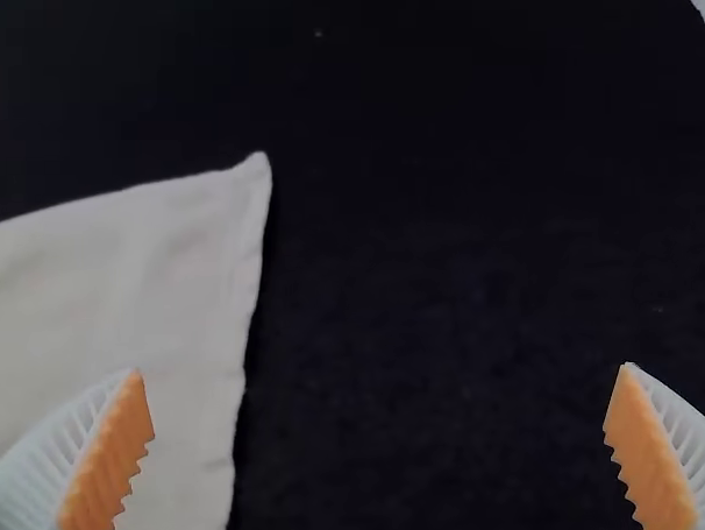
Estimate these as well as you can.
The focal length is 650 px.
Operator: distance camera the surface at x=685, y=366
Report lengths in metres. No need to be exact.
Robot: about 0.22 m
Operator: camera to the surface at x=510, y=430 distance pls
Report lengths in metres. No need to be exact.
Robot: about 0.23 m
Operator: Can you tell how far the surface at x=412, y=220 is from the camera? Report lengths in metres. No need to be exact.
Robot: about 0.29 m
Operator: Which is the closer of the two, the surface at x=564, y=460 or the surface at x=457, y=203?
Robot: the surface at x=564, y=460
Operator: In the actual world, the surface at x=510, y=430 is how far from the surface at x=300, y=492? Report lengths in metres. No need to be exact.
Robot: about 0.08 m
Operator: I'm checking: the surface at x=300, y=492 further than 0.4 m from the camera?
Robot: no
